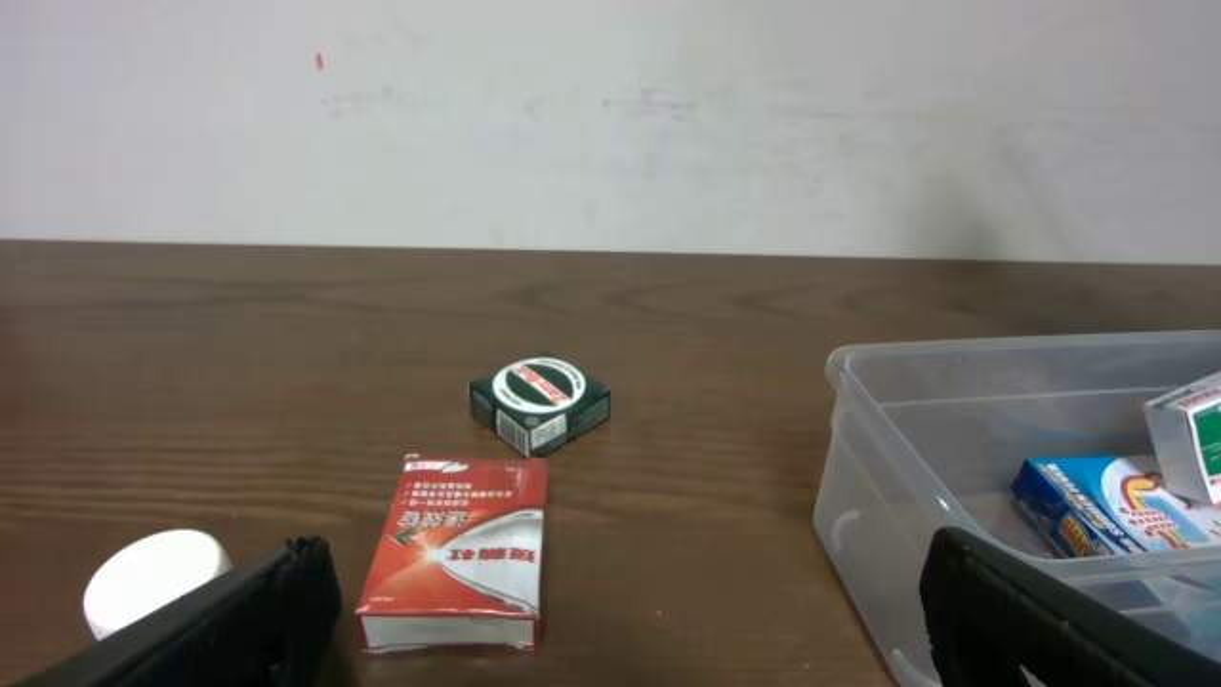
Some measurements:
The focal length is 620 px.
Before I pick it up, is the dark green Zam-Buk box at (540, 401) wider than 20 centimetres? Return a boolean.
false
The red box at (451, 584) width? No need to be exact.
approx. 7 centimetres
What depth does the camera see the dark green Zam-Buk box at (540, 401) at? No need to be exact.
approx. 36 centimetres
